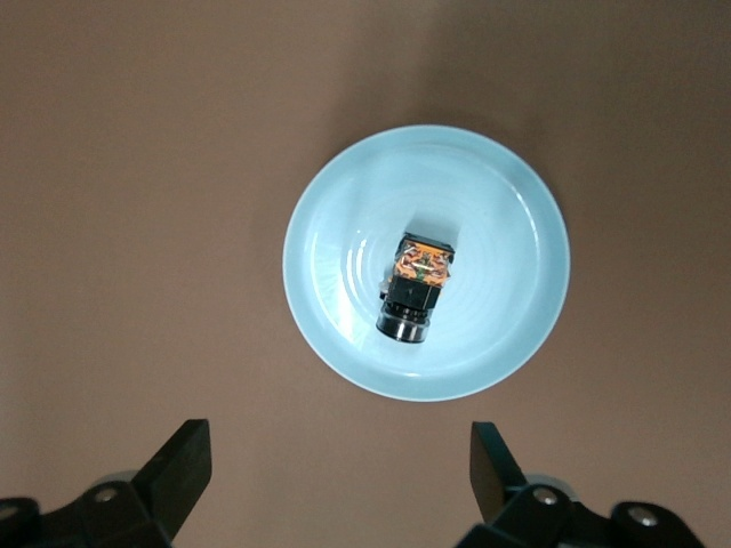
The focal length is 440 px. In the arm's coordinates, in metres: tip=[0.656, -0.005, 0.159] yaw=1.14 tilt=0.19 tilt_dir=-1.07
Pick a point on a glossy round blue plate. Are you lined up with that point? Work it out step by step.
Glossy round blue plate: at (442, 183)
Spot straight below the gripper: (375, 325)
Error right in the image ≈ 0.042 m
Error up in the image ≈ 0.091 m
Image right, in the arm's axes = (cos(yaw), sin(yaw)) = (cos(1.14), sin(1.14)) = (0.418, 0.909)
Image up, in the arm's axes = (-sin(yaw), cos(yaw)) = (-0.909, 0.418)
Move = error right * image right + error up * image up = 0.042 * (0.418, 0.909) + 0.091 * (-0.909, 0.418) = (-0.065, 0.076) m
Target = tip + move = (0.656, -0.005) + (-0.065, 0.076) = (0.591, 0.071) m
Distance to move = sqrt((-0.065)^2 + 0.076^2) = 0.100 m
Lined up (within 0.02 m)? 0.100 >= 0.02, so no
